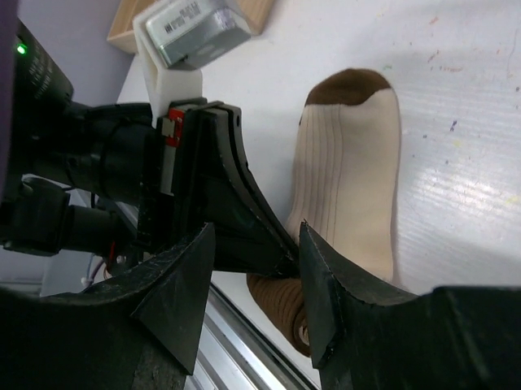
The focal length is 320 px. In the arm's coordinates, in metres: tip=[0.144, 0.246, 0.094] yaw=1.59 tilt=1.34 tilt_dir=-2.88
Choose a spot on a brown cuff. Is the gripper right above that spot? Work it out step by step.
Brown cuff: pixel (279, 296)
Spot straight below the gripper: (354, 256)
Error right in the picture ≈ -0.036 m
Error up in the picture ≈ -0.025 m
Picture right, in the arm's axes = (cos(yaw), sin(yaw)) = (cos(1.59), sin(1.59)) = (-0.019, 1.000)
Picture up, in the arm's axes = (-sin(yaw), cos(yaw)) = (-1.000, -0.019)
Move = error right · picture right + error up · picture up = -0.036 · (-0.019, 1.000) + (-0.025) · (-1.000, -0.019) = (0.026, -0.036) m
New position = tip + move = (0.144, 0.246) + (0.026, -0.036) = (0.170, 0.210) m
Distance to move = √(0.026² + (-0.036)²) = 0.044 m
Lined up (within 0.02 m)? 0.044 ≥ 0.02, so no
